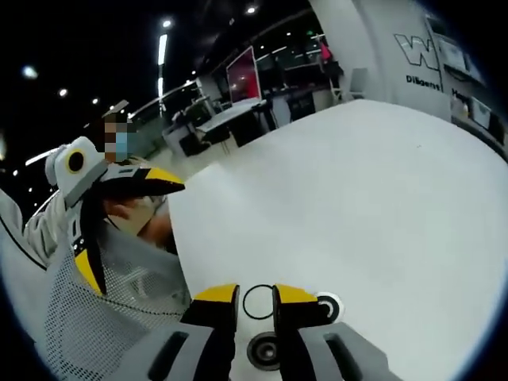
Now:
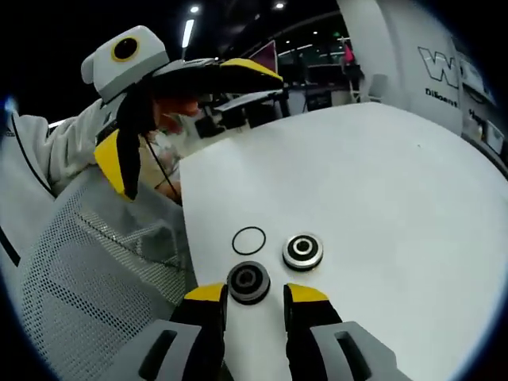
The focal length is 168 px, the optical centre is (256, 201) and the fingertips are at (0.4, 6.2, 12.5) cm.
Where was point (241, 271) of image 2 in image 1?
[261, 345]
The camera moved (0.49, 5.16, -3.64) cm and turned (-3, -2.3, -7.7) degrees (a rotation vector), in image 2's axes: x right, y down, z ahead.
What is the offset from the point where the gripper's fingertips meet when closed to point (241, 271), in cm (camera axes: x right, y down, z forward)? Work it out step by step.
In image 1: (261, 345)
Lens distortion: too large to triangulate
Estimated depth: about 15.3 cm
Right of the camera: about -1.4 cm
Down from the camera: about 6.9 cm
Offset = (right, down, depth) - fingertips = (-1.4, 6.9, 15.3) - (0.4, 6.2, 12.5) = (-1.8, 0.7, 2.8) cm
Is that point where the fingertips would close? no
